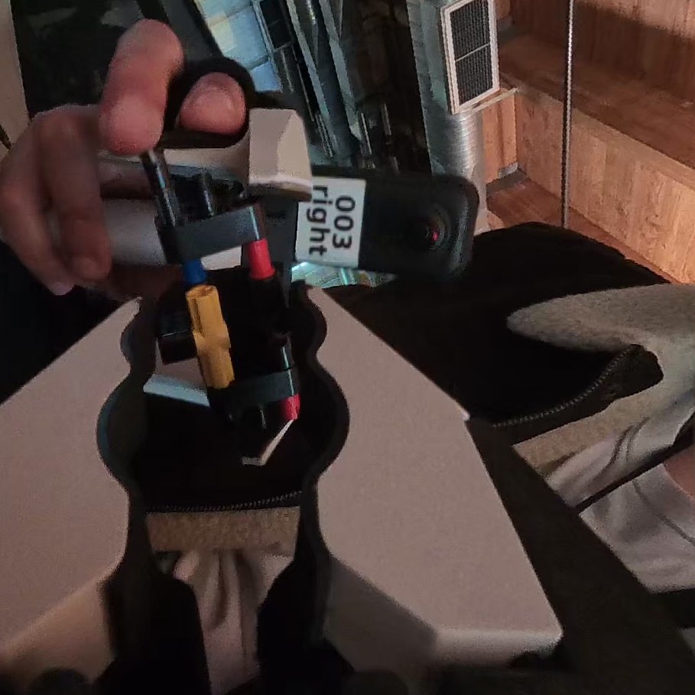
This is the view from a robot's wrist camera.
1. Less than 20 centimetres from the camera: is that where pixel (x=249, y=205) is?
yes
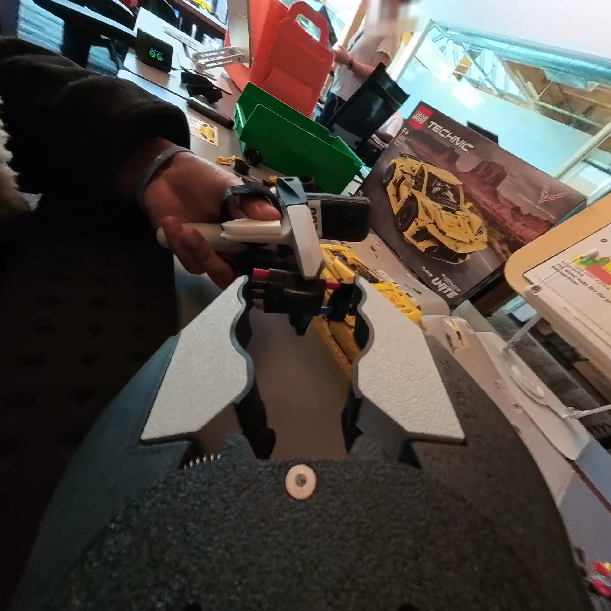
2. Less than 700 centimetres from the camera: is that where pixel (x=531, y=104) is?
yes
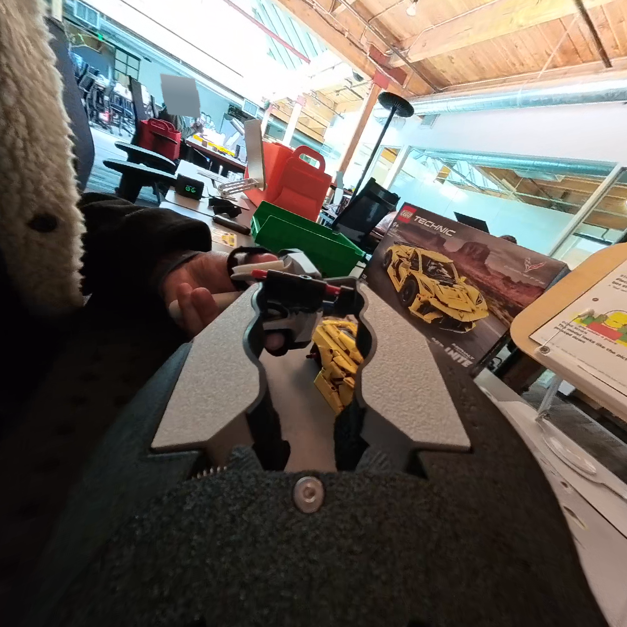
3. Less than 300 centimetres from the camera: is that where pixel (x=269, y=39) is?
no
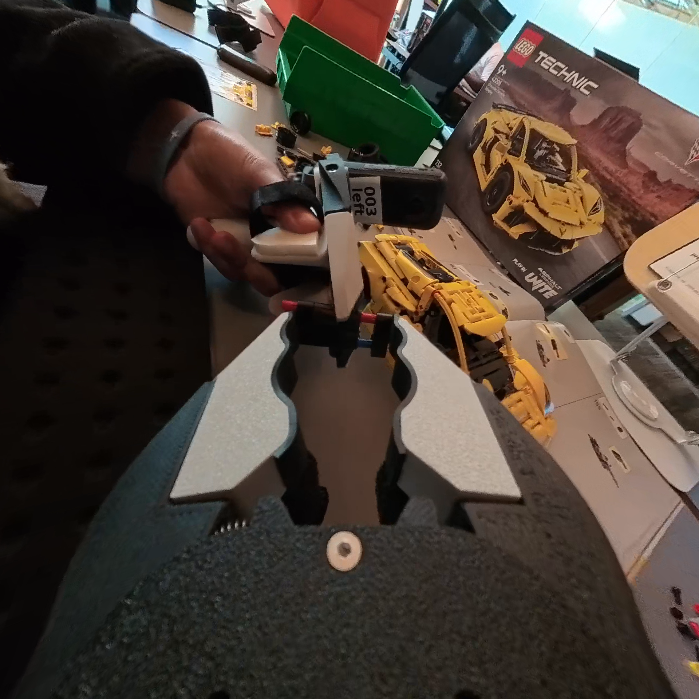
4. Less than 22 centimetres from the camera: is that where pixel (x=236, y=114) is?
no
